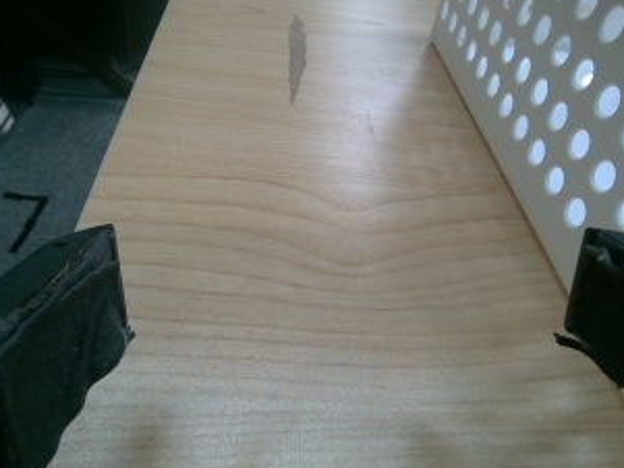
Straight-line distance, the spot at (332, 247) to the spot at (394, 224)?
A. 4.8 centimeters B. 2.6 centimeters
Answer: B
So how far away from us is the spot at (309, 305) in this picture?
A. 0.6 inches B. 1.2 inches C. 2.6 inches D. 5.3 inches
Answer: D
